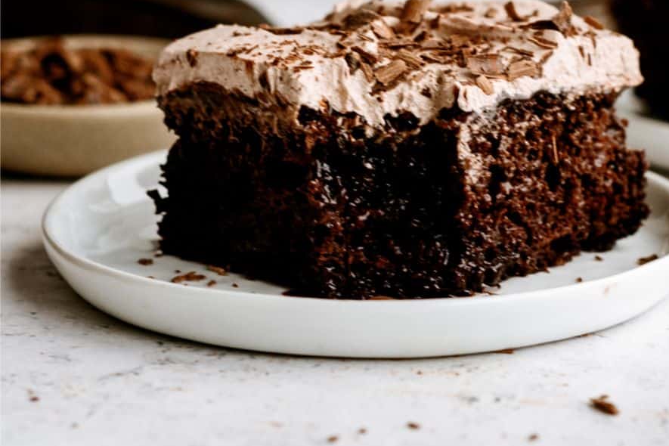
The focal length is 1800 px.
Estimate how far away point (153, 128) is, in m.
0.554
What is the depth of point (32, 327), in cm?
43.5
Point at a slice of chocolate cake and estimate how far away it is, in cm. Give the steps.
Position in the image: (398, 145)
Endpoints: (166, 163), (623, 134)
Size in pixels = √((623 - 166)² + (163 - 134)²) = 458 px
Physical size ≈ 11.2 cm
Distance = focal length × physical size / size in pixels = 1800 × 11.2 / 458 = 44.0 cm
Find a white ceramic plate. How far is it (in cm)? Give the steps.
Position in the image: (351, 328)
Endpoints: (51, 260), (668, 292)
Size in pixels = √((668 - 51)² + (292 - 260)²) = 618 px
Physical size ≈ 14.4 cm
Distance = focal length × physical size / size in pixels = 1800 × 14.4 / 618 = 41.9 cm
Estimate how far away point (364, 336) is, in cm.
40.8
